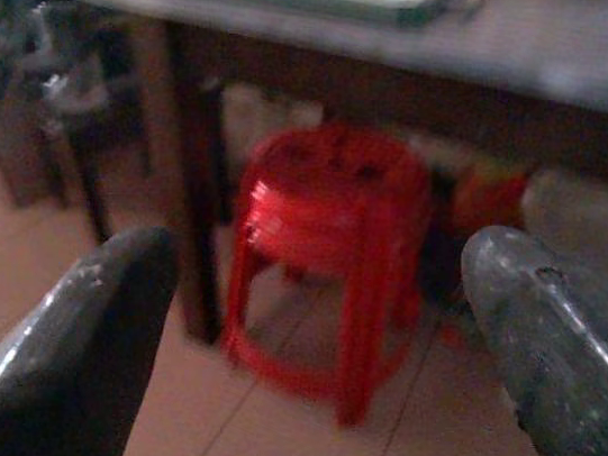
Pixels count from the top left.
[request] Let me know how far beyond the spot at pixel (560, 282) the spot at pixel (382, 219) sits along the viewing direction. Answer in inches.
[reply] 22.8 inches
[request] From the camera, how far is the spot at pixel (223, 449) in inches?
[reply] 31.3 inches
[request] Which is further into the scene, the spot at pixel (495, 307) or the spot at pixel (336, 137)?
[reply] the spot at pixel (336, 137)
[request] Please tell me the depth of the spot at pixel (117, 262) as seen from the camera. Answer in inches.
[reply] 2.9 inches
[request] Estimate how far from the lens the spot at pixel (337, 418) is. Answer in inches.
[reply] 33.1 inches
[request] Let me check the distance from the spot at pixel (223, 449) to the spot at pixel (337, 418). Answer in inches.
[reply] 8.3 inches
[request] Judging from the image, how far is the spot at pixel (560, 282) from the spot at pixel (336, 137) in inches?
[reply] 29.4 inches
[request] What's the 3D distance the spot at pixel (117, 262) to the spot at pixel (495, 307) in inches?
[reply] 2.6 inches
